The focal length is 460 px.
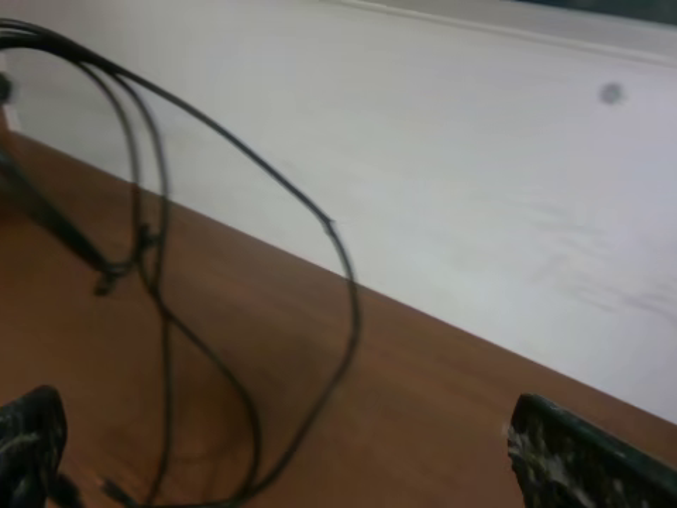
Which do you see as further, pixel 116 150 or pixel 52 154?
pixel 52 154

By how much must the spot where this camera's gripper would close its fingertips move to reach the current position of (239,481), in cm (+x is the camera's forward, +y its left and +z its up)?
(32.3, 8.3, -17.7)

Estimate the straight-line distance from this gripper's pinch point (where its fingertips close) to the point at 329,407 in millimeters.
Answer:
434

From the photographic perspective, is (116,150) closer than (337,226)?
No

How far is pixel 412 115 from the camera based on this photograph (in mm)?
556

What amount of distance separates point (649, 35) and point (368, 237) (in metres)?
0.367

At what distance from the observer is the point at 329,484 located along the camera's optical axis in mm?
433

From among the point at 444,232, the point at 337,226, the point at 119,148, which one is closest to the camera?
the point at 444,232

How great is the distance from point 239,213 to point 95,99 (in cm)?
35.0

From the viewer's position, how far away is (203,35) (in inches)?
24.88

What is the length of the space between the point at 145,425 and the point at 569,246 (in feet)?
1.637

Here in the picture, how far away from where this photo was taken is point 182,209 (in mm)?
796

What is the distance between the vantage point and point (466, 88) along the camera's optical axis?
0.518 meters

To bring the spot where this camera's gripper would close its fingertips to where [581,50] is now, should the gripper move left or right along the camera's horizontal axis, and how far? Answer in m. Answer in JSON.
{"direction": "right", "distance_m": 0.241}

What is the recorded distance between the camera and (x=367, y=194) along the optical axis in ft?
2.062

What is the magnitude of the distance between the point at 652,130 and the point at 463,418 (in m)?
0.348

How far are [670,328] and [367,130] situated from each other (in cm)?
40.7

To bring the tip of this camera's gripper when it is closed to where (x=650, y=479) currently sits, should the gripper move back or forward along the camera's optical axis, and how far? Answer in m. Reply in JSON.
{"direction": "back", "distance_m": 0.029}

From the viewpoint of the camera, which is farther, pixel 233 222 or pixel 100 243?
pixel 233 222

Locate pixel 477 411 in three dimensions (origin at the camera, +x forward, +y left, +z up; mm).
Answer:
(542, -157, -180)

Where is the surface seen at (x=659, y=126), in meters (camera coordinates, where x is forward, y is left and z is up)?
(0.461, -0.301, 0.121)

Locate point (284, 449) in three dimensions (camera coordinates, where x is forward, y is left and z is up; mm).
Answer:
(454, 55, -195)

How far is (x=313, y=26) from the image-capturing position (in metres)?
0.559

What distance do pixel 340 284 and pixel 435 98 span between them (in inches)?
11.64

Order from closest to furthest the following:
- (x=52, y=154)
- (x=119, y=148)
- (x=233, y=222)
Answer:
1. (x=233, y=222)
2. (x=119, y=148)
3. (x=52, y=154)

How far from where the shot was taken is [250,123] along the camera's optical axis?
662 mm

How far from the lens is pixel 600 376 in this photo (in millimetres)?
598
